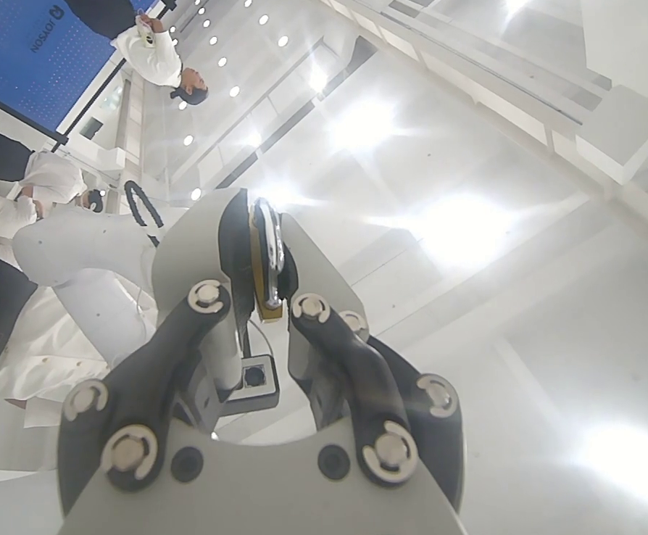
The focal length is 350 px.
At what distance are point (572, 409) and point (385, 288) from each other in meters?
3.08

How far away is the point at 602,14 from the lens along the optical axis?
345.5cm

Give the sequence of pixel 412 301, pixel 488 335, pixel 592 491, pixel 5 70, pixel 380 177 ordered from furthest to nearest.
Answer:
1. pixel 380 177
2. pixel 412 301
3. pixel 488 335
4. pixel 592 491
5. pixel 5 70

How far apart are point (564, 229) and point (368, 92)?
4806mm

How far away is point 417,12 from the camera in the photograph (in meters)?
7.60

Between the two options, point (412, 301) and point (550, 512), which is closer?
point (550, 512)

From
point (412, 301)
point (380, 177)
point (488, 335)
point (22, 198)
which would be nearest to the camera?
point (22, 198)

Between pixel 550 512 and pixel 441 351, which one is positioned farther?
pixel 441 351

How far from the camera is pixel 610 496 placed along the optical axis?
14.464 ft

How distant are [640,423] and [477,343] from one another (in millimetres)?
2029

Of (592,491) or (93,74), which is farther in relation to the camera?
(592,491)

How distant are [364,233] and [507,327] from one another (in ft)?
9.39

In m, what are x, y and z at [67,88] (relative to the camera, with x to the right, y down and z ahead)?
(-2.023, -1.404, 2.313)

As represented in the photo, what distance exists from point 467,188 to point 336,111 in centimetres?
352.8

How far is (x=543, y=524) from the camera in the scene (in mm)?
4576

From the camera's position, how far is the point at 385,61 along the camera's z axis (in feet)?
25.70

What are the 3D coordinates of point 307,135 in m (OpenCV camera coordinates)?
(-0.371, -3.180, 8.159)

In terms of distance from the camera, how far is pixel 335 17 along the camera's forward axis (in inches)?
346.05

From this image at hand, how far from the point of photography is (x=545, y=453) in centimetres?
489.7

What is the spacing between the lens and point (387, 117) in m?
7.47

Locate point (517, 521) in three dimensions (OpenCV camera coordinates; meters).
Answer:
(2.352, 3.100, 4.696)

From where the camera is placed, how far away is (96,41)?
214.4 centimetres

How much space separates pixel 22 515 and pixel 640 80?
571.6cm
